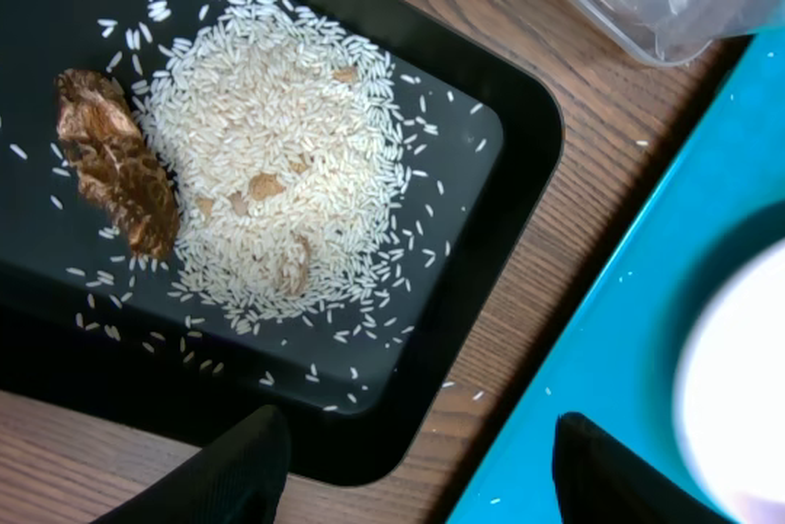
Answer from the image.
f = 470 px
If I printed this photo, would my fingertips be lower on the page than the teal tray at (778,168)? Yep.
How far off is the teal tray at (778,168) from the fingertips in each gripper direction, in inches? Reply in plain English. I'd say 7.2 inches right, 0.4 inches up and 6.5 inches forward.
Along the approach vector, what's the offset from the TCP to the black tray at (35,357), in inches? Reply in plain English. Still 3.4 inches.
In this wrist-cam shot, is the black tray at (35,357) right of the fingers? Nope.
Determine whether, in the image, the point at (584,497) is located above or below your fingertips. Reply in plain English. The point at (584,497) appears below the fingertips in the image.
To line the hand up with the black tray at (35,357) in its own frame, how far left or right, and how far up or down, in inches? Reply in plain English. The in-plane displacement from the gripper axis to the black tray at (35,357) amounts to 6.4 inches left and 1.9 inches down.
